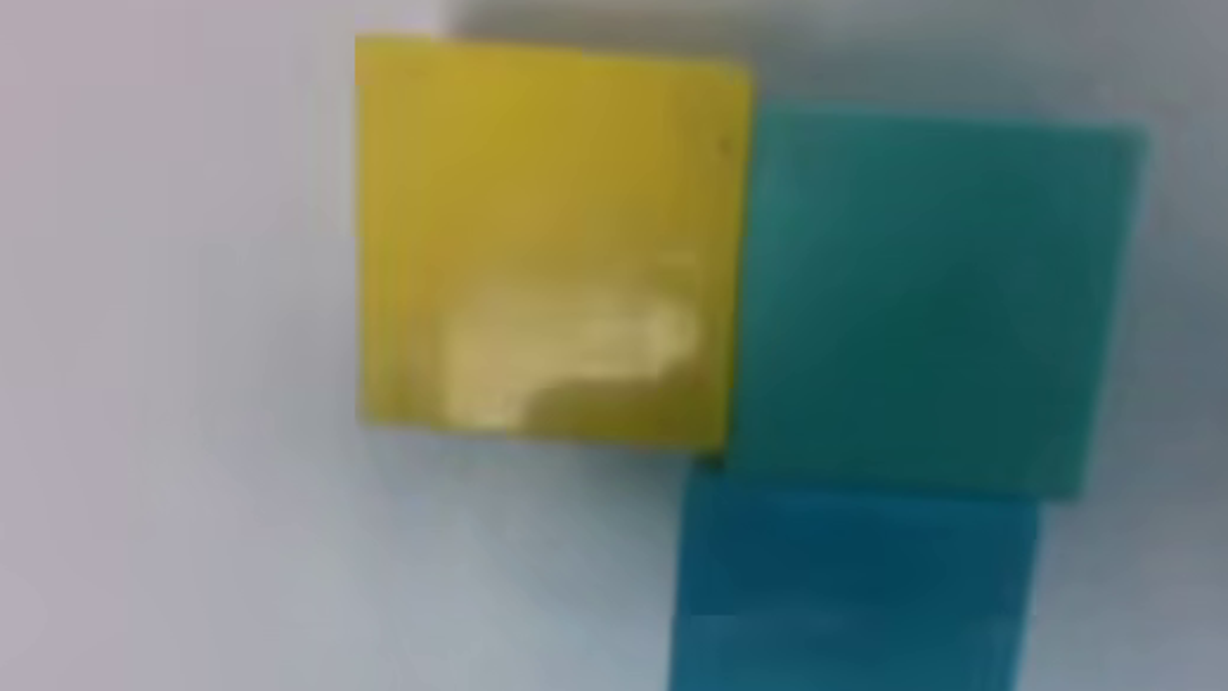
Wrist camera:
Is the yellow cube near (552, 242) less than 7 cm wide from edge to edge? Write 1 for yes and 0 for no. 1
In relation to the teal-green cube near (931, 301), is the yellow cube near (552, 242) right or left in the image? left
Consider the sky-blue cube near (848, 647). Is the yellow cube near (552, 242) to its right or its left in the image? left
